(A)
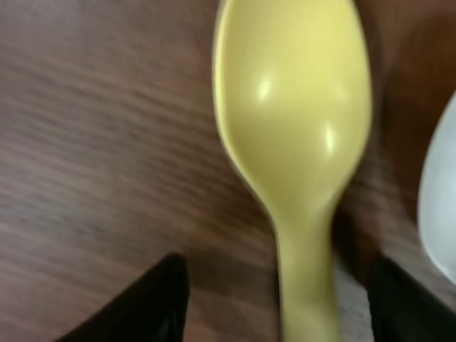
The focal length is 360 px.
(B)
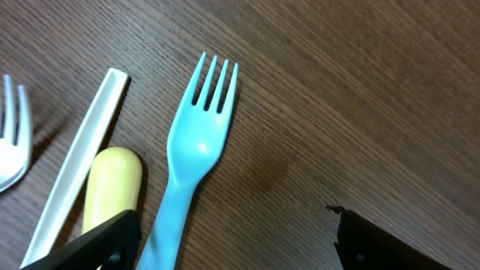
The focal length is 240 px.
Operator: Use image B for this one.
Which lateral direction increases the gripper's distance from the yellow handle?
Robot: right
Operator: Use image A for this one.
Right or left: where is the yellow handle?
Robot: right
